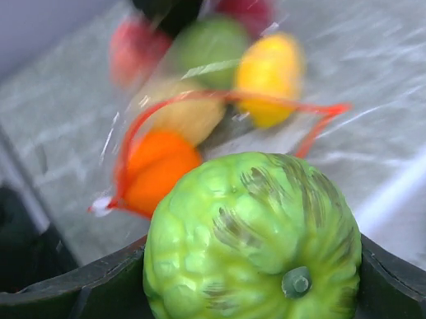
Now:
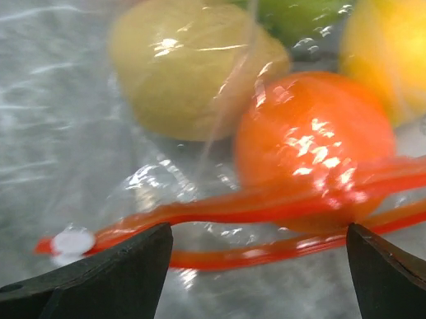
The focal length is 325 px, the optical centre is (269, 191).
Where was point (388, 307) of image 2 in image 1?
on the gripper
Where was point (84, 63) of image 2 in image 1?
[119, 139]
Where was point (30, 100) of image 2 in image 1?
[93, 165]
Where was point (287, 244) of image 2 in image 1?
hidden
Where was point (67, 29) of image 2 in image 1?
[109, 124]
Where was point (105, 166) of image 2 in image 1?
hidden
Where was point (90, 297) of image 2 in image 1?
on the gripper
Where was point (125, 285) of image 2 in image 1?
on the gripper
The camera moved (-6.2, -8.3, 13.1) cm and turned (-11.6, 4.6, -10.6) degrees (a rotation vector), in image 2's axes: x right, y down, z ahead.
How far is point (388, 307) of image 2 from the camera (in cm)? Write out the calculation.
Same point in image 1: it moves with the camera, so can't triangulate
Depth by eye ~ 9.7 cm
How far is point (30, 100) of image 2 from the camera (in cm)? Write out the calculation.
Same point in image 1: (93, 165)
Lens distortion: small
With the camera's turn undone = (93, 165) rotated by (11.6, -4.6, 10.6) degrees = (63, 56)
Parallax in y = 56 - 100 = -44 px
Pixels from centre = 56 - 191 = -135 px
Depth = (focal length * move down - pixels from centre * move ahead) / parallax = (325 * (-8.3) - (-135) * 13.1) / (-44) = (-2697.5 - (-1768.5)) / (-44) = -929 / (-44) = 21.1 cm
